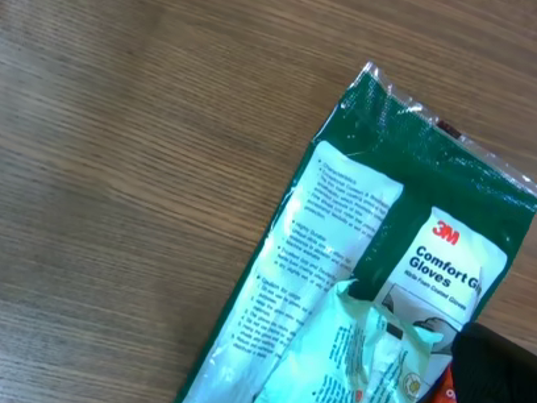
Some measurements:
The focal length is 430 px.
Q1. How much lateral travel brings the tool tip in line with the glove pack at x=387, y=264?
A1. Just about 3.4in right.

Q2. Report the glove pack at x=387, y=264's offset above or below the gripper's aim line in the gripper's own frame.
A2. Go 2.4in down.

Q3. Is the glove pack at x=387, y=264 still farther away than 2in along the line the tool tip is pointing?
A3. yes

